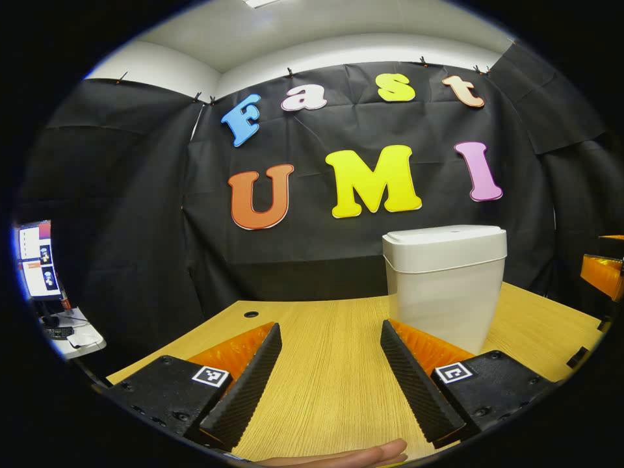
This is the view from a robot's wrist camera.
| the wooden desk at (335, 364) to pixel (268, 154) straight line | 89 centimetres |
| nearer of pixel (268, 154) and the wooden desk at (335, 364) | the wooden desk at (335, 364) |
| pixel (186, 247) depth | 88 centimetres |
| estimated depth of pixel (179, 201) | 88 centimetres |
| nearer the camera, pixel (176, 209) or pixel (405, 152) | pixel (405, 152) |
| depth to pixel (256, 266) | 82 centimetres |
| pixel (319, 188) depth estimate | 79 centimetres |
